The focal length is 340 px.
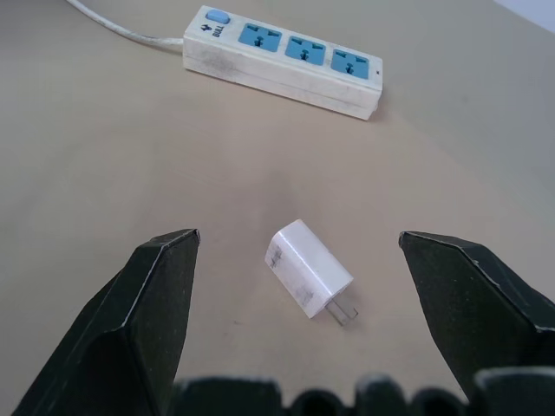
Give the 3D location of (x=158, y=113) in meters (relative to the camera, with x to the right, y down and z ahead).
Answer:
(-0.090, -0.074, 0.267)

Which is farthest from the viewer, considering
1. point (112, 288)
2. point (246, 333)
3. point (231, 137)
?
point (231, 137)

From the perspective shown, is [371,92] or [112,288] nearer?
[112,288]

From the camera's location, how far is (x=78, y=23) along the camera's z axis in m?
0.300

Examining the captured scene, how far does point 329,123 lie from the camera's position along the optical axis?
298 mm

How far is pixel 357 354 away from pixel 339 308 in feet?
0.088

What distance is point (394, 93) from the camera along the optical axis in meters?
0.337

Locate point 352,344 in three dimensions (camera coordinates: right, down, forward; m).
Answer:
(0.044, 0.077, 0.191)

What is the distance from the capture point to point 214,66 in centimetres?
28.9

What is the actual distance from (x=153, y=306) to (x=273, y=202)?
17.9 cm

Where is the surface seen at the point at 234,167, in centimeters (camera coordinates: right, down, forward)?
(-2.9, -2.9, 25.3)

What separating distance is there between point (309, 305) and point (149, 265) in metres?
0.140

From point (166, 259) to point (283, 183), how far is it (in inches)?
7.25

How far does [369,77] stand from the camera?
288mm

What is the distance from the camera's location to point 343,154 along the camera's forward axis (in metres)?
0.280

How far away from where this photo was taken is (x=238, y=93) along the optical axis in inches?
11.72

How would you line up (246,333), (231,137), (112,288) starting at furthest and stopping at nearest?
(231,137) → (246,333) → (112,288)

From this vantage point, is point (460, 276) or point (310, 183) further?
point (310, 183)

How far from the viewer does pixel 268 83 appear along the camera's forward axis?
0.964ft

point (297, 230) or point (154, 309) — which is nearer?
point (154, 309)

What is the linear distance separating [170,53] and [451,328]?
0.314 meters

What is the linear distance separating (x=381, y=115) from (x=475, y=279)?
272mm

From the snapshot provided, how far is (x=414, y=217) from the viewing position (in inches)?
9.96
